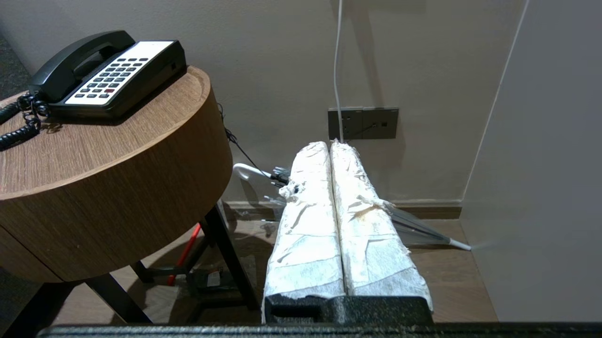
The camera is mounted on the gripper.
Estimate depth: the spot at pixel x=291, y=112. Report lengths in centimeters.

76.2 cm

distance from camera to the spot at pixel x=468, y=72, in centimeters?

65.2 cm

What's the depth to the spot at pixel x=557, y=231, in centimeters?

48.1 cm

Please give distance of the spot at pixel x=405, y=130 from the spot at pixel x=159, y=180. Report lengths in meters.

0.595 m

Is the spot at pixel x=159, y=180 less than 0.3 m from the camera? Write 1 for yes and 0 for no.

0

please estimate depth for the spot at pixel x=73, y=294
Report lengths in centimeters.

87.2 cm

